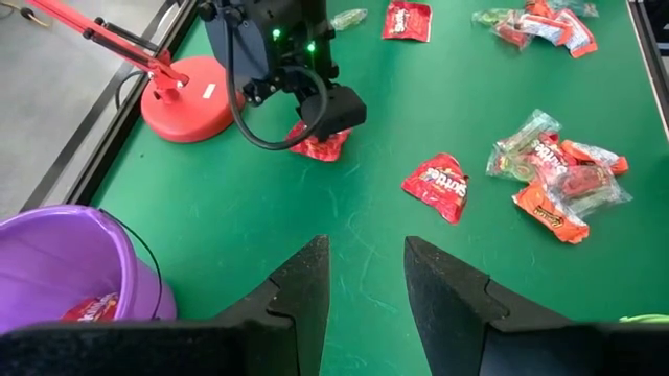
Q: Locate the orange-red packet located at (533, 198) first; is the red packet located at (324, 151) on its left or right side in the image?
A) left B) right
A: A
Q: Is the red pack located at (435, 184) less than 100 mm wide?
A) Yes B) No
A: A
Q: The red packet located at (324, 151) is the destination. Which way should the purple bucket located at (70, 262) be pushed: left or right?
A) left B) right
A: B
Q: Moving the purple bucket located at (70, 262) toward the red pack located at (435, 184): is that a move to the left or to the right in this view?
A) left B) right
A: B
